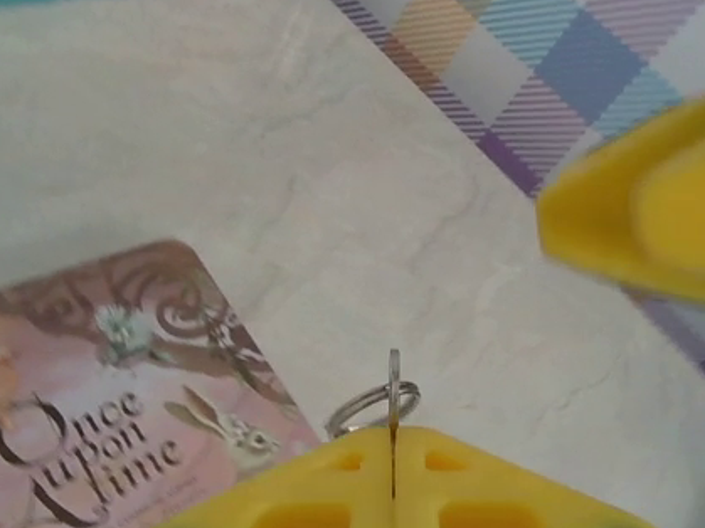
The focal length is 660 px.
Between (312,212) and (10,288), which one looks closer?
(10,288)

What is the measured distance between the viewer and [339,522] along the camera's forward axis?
73 mm

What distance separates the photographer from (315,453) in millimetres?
84

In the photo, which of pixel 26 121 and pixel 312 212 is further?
pixel 312 212

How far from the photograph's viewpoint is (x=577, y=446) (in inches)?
20.28

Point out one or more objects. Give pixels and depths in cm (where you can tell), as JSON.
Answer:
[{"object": "pink pictured tin", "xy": [46, 432], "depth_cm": 28.4}, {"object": "key", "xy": [392, 389]}]

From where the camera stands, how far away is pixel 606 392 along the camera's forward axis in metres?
0.566

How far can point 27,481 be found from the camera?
0.270m

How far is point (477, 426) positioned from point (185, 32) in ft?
1.422

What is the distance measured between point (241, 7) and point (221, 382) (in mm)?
478

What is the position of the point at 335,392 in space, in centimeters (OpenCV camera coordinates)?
(-1.1, 8.6, 45.4)

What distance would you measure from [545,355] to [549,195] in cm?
43.9

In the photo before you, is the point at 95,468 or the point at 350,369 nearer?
the point at 95,468

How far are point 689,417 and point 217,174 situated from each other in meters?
0.467

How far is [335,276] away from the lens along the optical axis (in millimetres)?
515

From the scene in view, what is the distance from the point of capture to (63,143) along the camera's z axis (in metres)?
0.480

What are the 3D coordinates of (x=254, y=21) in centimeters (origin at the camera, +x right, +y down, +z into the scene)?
(-10.0, -25.1, 67.0)

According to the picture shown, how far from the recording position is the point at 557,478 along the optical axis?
19.26 inches
